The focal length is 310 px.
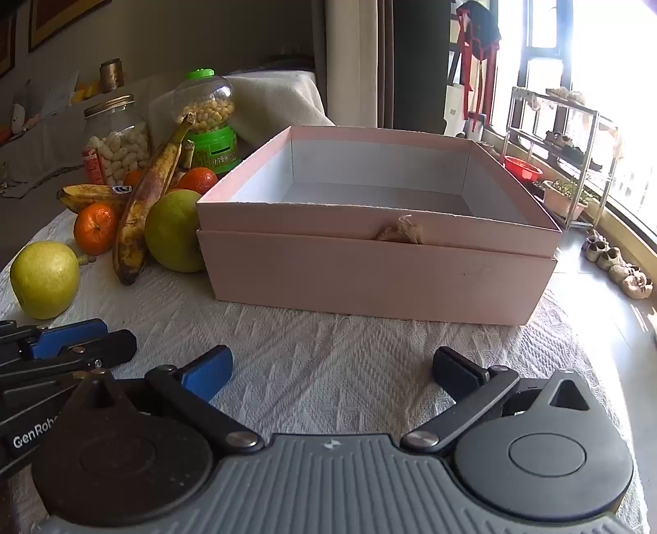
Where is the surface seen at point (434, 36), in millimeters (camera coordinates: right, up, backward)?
(303, 713, -661)

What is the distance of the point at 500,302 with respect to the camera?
0.497 feet

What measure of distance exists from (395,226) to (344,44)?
0.485 meters

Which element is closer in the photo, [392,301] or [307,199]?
[392,301]

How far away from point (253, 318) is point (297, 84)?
317 millimetres

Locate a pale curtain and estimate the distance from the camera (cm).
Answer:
(352,61), 44.9 cm

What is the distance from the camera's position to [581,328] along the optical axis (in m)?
0.157

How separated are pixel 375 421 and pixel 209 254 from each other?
0.395ft

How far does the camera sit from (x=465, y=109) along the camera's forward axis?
1.136 m

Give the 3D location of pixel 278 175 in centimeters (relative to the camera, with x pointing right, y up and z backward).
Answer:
(-5.0, 9.5, -27.1)

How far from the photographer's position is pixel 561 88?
3.920ft

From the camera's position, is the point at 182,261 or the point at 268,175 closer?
the point at 182,261

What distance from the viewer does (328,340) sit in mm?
160

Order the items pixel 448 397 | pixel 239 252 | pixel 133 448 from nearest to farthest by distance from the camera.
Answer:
pixel 133 448 → pixel 448 397 → pixel 239 252

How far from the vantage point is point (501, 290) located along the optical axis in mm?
147

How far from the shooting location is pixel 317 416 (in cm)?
12.6

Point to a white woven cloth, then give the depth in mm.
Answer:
(328, 349), 155 mm

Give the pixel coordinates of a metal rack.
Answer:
(566,136)

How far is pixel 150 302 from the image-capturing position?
0.181 m

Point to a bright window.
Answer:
(595,61)

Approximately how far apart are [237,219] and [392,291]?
0.088 m

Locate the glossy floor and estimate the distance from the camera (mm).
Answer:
(595, 296), 962 mm
